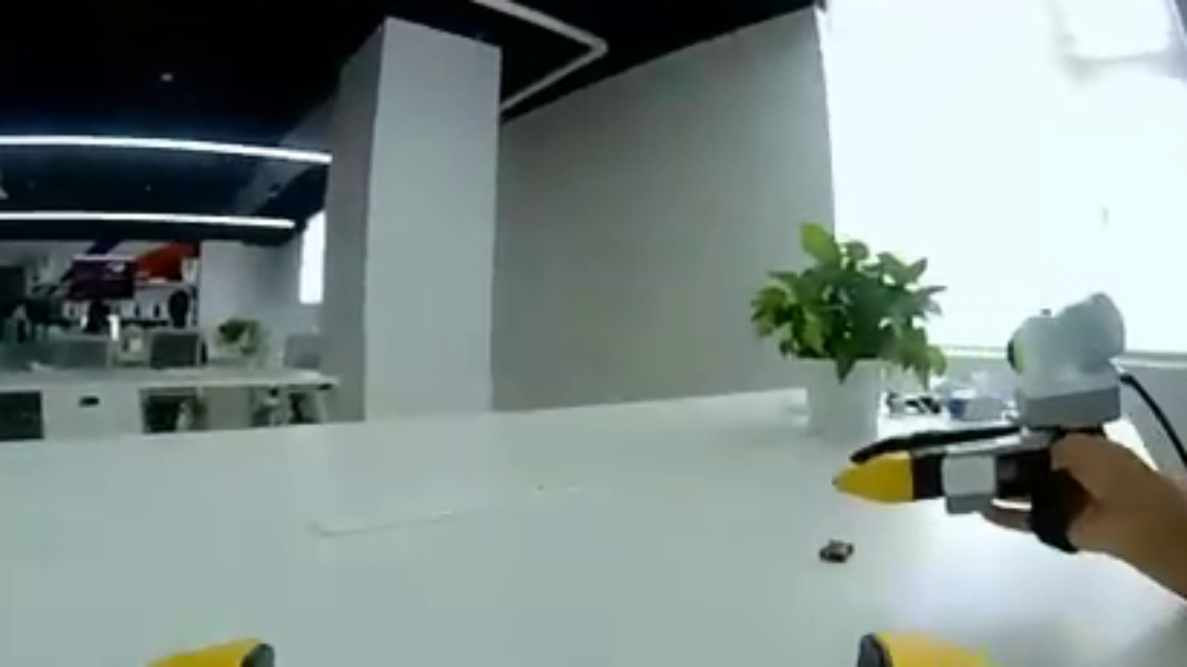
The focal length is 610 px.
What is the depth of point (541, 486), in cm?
62.6
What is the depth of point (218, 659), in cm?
8.9
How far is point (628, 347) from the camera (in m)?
3.182
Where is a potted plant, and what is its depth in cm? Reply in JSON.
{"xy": [850, 310], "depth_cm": 95.4}
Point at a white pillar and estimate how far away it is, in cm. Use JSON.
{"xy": [408, 301], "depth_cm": 302.8}
